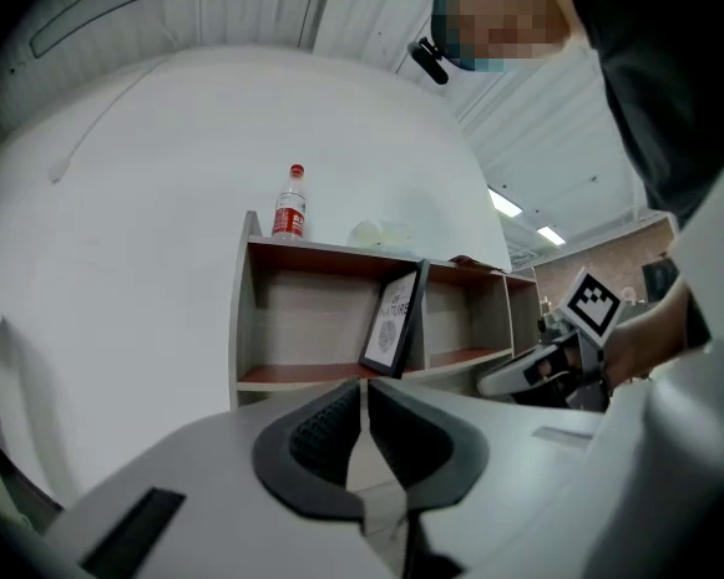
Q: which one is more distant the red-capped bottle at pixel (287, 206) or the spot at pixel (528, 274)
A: spot at pixel (528, 274)
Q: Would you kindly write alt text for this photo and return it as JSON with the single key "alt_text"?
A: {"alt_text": "Wide-angle gripper view of a shelf with a leaning framed print and a bottle on top, with a person at the right"}
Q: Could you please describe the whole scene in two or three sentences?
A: A wide-angle view past a gripper's black fingers shows a shelf unit with reddish-brown shelf boards against a white wall, holding a leaning black-framed print, with a red-capped bottle on top. On the right, a person in dark clothing with a blurred face is beside another gripper-like device that carries a black-and-white square marker. The room has a white ceiling with bright lights.
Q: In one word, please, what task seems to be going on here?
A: Tidying
